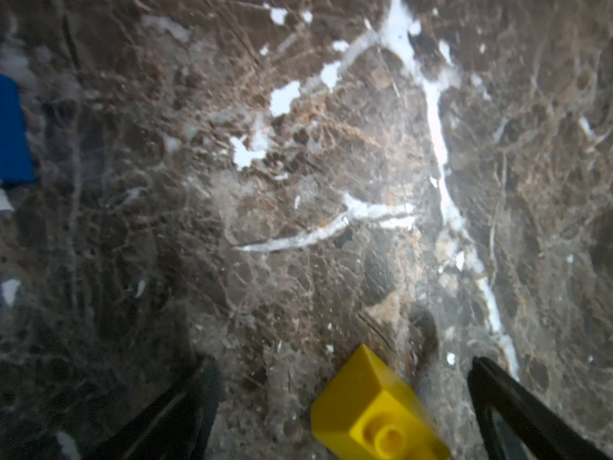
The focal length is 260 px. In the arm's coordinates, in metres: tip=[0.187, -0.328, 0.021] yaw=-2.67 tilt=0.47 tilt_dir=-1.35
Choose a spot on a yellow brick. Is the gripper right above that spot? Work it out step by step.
Yellow brick: at (372, 411)
Where the gripper would land: (340, 366)
Gap right in the picture ≈ 0.008 m
Gap up in the picture ≈ -0.003 m
Picture right, in the arm's axes = (cos(yaw), sin(yaw)) = (cos(-2.67), sin(-2.67)) = (-0.891, -0.454)
Picture up, in the arm's axes = (-sin(yaw), cos(yaw)) = (0.454, -0.891)
Move = gap right · picture right + gap up · picture up = 0.008 · (-0.891, -0.454) + (-0.003) · (0.454, -0.891) = (-0.008, -0.001) m
New position = tip + move = (0.187, -0.328) + (-0.008, -0.001) = (0.179, -0.329) m
Distance to move = √((-0.008)² + (-0.001)²) = 0.008 m
Lined up (within 0.02 m)? 0.008 < 0.02, so yes
